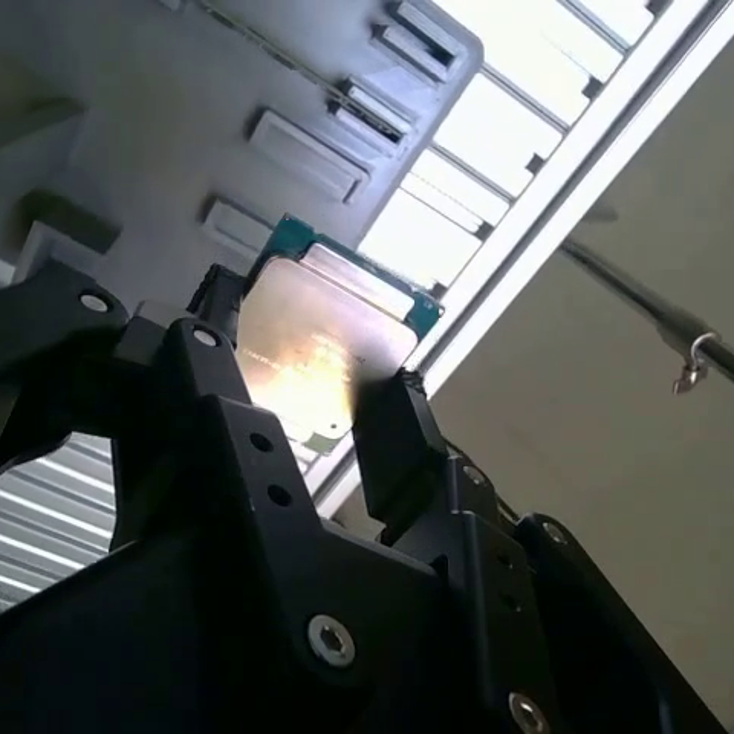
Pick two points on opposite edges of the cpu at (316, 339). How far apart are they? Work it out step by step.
Real size: about 3.6 cm
Edges: (248, 284), (367, 380)
Apparent size = sqrt((367 - 248)^2 + (380 - 284)^2) = 153 px
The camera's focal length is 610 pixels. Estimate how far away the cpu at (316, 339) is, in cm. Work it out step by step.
Depth = focal length * real size / apparent size = 610 * 3.6 / 153 = 14.4 cm
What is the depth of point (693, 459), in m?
1.487
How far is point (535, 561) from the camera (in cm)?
10.7
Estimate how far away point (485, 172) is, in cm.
30.2
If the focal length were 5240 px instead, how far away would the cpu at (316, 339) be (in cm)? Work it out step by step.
Depth = focal length * real size / apparent size = 5240 * 3.6 / 153 = 123.3 cm
